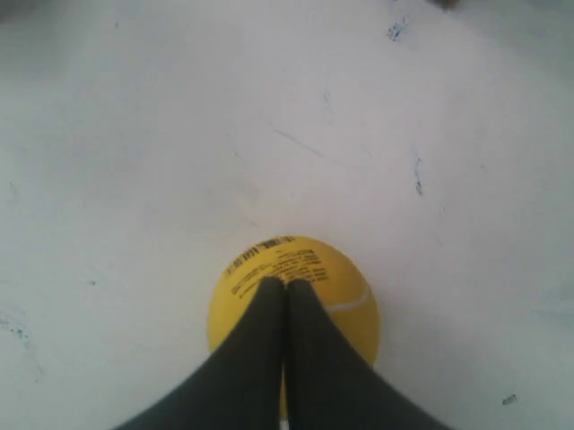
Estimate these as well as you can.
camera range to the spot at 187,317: 0.177 m
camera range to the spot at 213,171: 0.183 m
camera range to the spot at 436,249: 0.197 m
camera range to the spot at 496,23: 0.210 m
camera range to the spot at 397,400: 0.067 m
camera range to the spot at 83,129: 0.176 m
